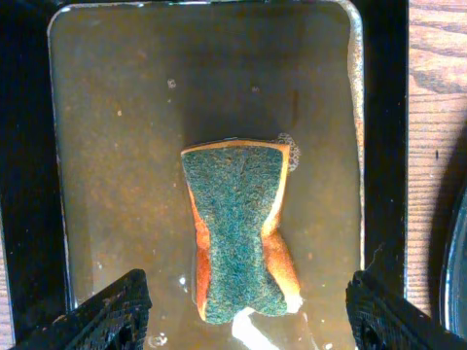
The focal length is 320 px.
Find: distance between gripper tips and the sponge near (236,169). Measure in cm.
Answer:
6.6 cm
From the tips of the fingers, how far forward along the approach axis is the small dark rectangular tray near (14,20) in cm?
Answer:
9.3 cm
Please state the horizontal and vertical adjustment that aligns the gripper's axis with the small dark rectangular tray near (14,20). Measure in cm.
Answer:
left by 11.0 cm and up by 7.3 cm
